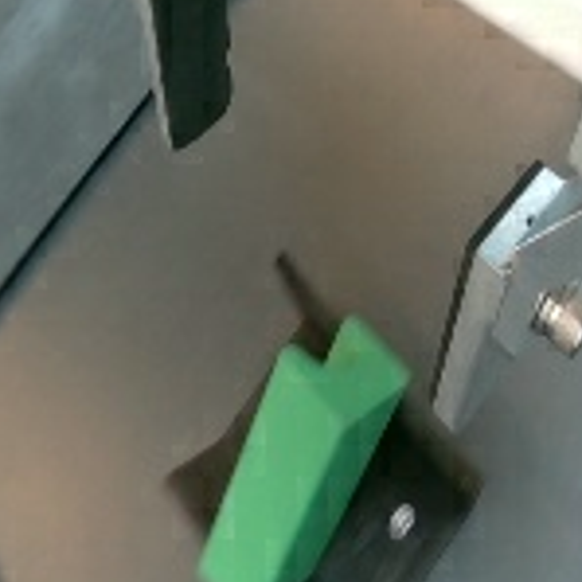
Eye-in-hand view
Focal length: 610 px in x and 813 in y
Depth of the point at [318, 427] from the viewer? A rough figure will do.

228 mm.

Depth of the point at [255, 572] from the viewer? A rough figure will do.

256 mm.

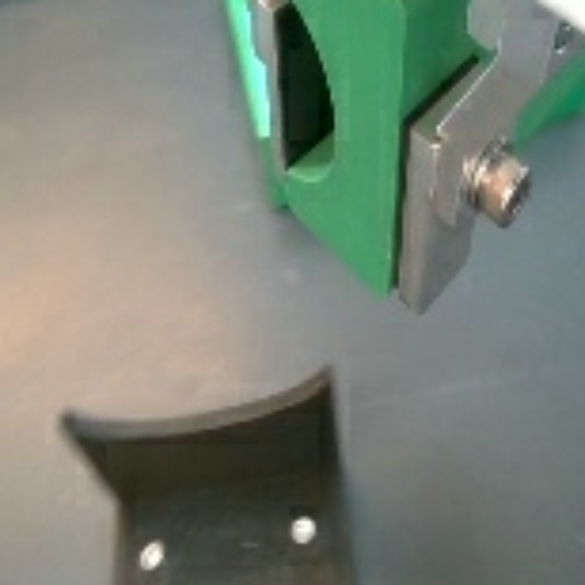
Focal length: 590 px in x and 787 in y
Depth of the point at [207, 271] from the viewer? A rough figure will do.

388 mm.

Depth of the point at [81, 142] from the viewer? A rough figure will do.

460 mm.

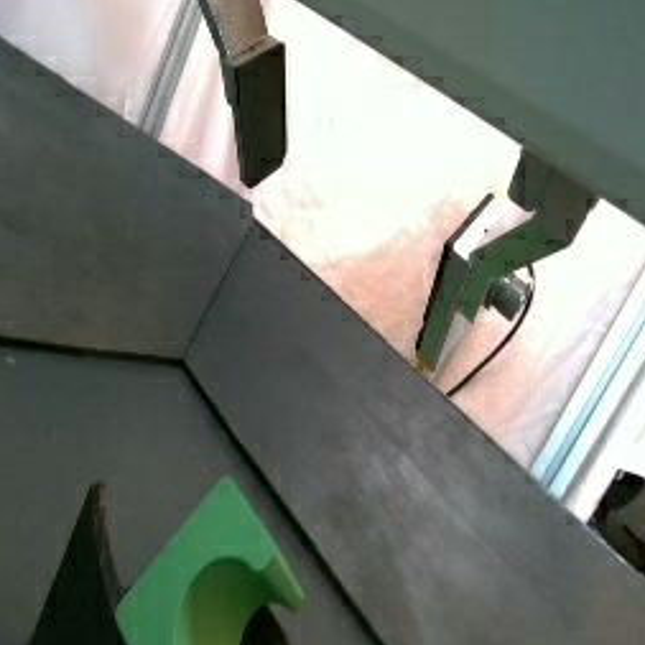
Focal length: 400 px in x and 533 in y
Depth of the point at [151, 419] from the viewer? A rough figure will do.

381 mm.

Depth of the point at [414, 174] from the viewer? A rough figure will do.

594 mm.

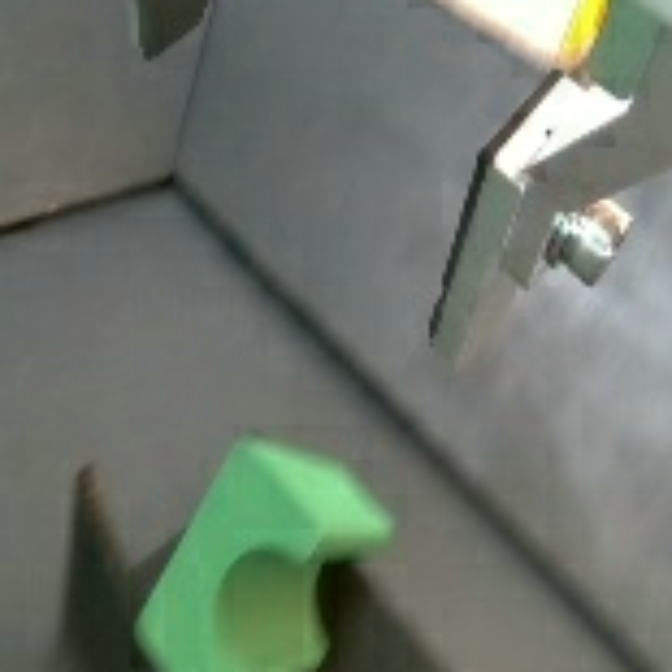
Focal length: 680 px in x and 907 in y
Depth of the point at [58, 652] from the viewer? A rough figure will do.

269 mm.

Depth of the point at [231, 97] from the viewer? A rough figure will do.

518 mm.

